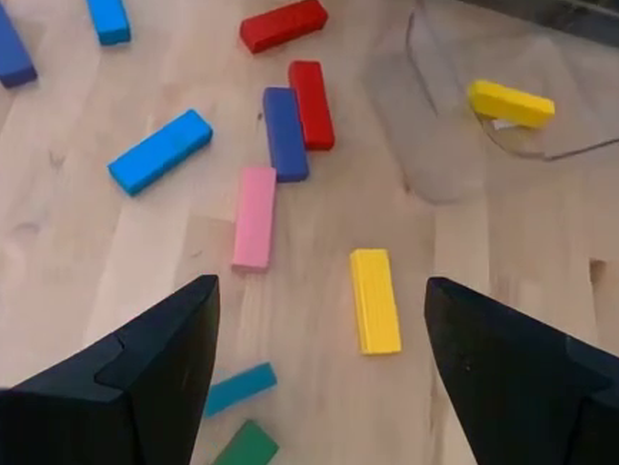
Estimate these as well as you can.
As the wrist camera sees it, which direction, right or left, brings the gripper toward contact with the yellow block near (378,312)?
(A) left (B) right
Answer:
B
Which way, rightward or leftward in the camera's view, must the yellow block near (378,312) be slid to knock into the blue brick near (282,112)?
(A) rightward (B) leftward
Answer:
B
